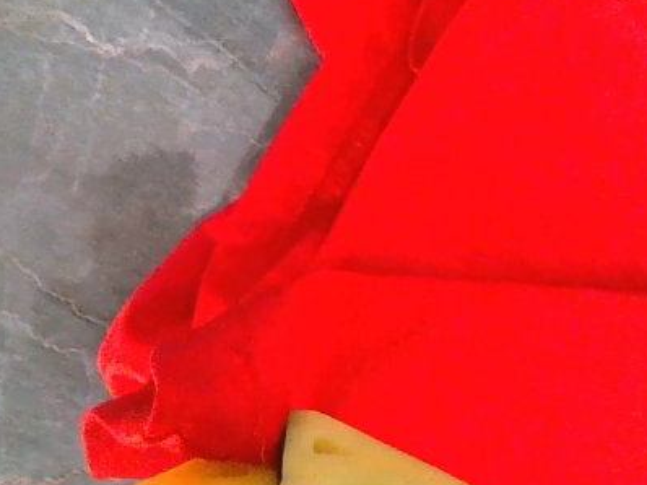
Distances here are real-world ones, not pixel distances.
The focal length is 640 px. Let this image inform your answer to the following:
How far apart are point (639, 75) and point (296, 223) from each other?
9.9 centimetres

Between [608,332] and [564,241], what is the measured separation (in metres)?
0.027

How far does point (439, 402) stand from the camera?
16.8 centimetres

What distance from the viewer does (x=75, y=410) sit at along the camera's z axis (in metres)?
0.162

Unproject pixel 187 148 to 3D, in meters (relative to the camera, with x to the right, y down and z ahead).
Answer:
(-0.036, -0.025, 0.165)

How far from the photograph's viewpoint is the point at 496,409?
0.172 meters

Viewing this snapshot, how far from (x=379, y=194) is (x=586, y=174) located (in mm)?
56

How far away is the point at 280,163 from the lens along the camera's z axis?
166mm

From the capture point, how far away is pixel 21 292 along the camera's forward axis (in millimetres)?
156

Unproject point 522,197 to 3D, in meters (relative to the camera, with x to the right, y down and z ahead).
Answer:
(0.052, -0.012, 0.172)

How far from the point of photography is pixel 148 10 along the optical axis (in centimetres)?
16.0

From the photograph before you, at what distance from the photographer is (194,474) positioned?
0.250ft

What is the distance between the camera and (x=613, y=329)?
178 millimetres

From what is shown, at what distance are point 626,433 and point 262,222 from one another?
0.112 m

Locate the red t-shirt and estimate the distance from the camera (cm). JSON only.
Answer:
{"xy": [540, 230], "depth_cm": 17.4}
